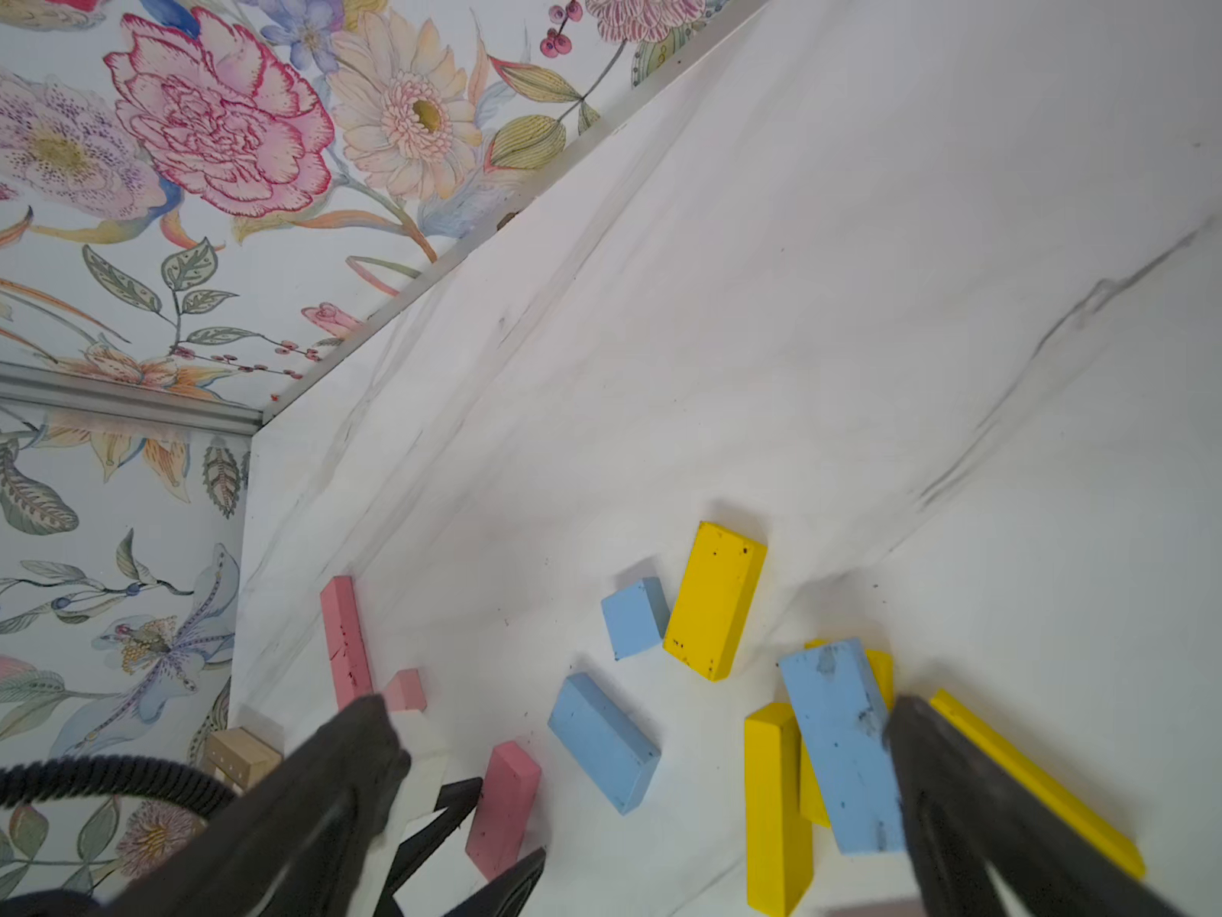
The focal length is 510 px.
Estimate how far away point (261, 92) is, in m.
0.353
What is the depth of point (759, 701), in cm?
22.9
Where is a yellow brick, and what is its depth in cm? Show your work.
Location: (708, 619)
Edge pixels: (692, 670), (734, 533)
Size in pixels = √((734 - 692)² + (670 - 533)²) = 143 px
Actual size ≈ 6.1 cm
Depth = focal length · actual size / size in pixels = 510 · 6.1 / 143 = 21.8 cm
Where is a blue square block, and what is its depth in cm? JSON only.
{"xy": [637, 613], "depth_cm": 25.7}
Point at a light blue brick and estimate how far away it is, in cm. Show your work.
Location: (606, 743)
Edge pixels: (578, 763), (629, 718)
Size in pixels = √((629 - 578)² + (763 - 718)²) = 68 px
Actual size ≈ 3.4 cm
Depth = focal length · actual size / size in pixels = 510 · 3.4 / 68 = 25.5 cm
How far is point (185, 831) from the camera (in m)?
0.567
